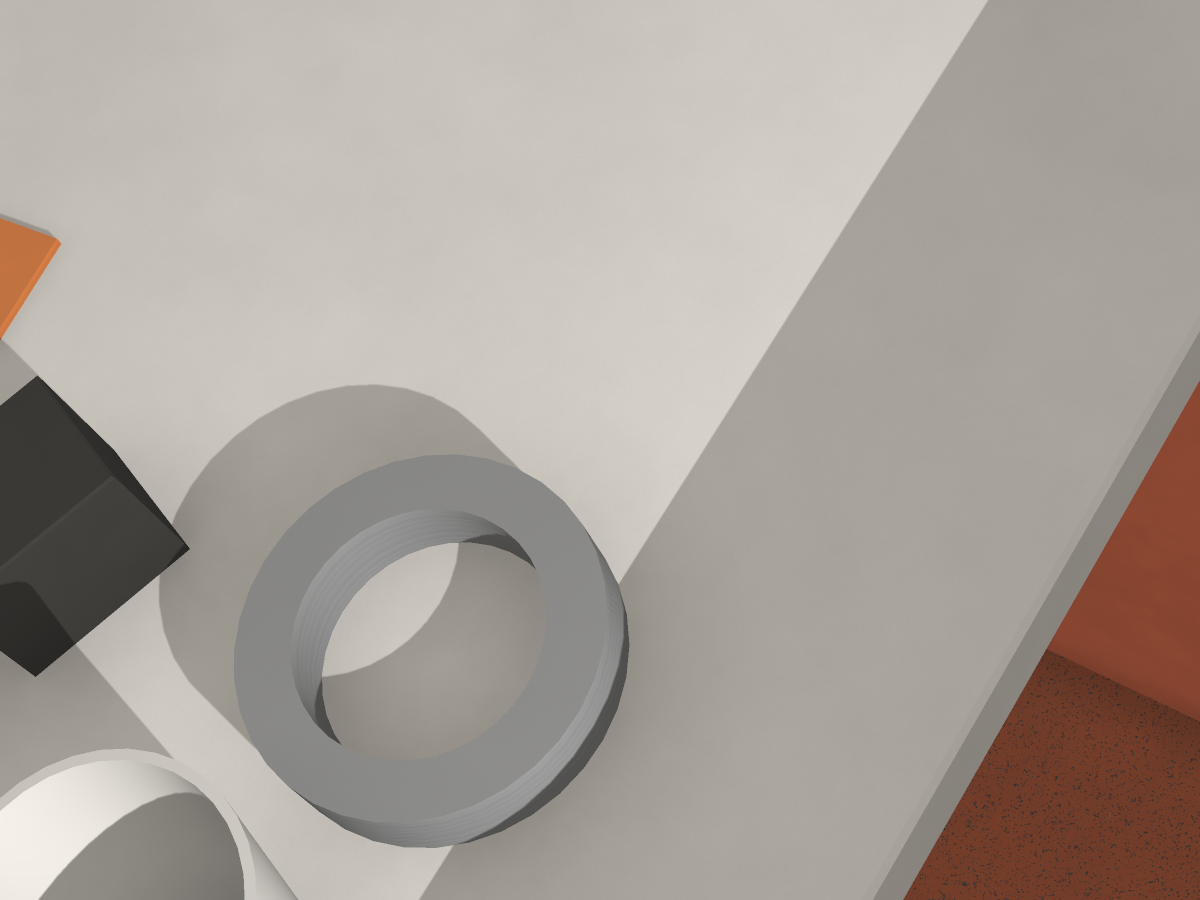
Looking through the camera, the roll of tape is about 67.0 cm away.
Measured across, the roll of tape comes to 10.9 cm.
